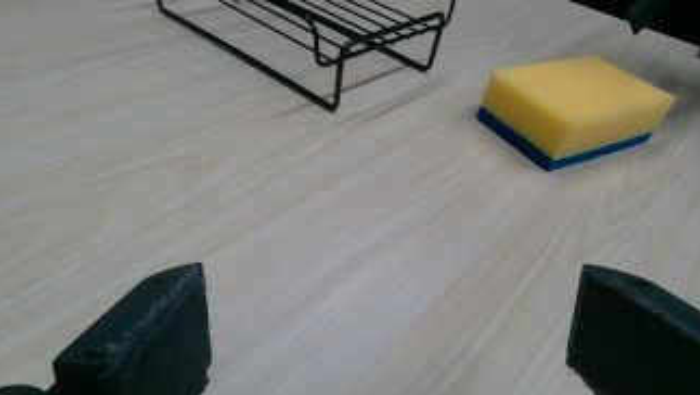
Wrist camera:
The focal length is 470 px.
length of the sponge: 0.124 m
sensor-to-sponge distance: 0.276 m
